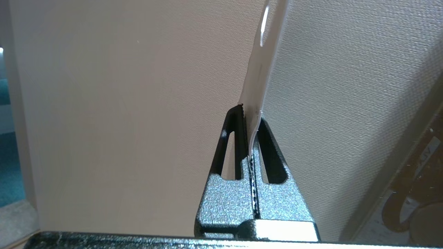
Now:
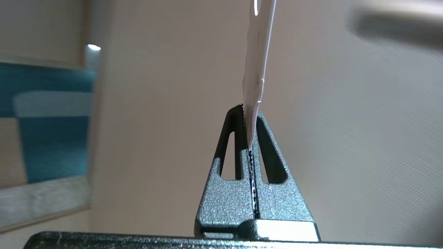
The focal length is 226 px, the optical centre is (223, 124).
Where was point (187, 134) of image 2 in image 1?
[127, 127]
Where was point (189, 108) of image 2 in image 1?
[123, 98]
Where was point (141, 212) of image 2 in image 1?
[98, 222]
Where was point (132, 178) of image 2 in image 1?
[79, 189]
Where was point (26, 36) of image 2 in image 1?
out of view
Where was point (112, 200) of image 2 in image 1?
[63, 218]
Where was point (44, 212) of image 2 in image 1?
out of view
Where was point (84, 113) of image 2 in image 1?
[9, 129]
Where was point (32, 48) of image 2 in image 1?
out of view
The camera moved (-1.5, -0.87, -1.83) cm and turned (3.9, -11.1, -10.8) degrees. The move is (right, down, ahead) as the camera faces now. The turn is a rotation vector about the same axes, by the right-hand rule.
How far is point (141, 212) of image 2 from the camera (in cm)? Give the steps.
In image 1: (98, 222)
Lens distortion: small
Corrected for the turn = (98, 222) rotated by (-3.9, 11.1, 10.8) degrees = (132, 211)
Parallax in x = 132 - 141 = -9 px, too small to triangulate
Depth ≈ 50.6 cm
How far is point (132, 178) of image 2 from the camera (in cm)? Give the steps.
In image 1: (79, 189)
Lens distortion: small
Corrected for the turn = (79, 189) rotated by (-3.9, 11.1, 10.8) degrees = (123, 176)
Parallax in x = 123 - 132 = -9 px, too small to triangulate
Depth ≈ 53.5 cm
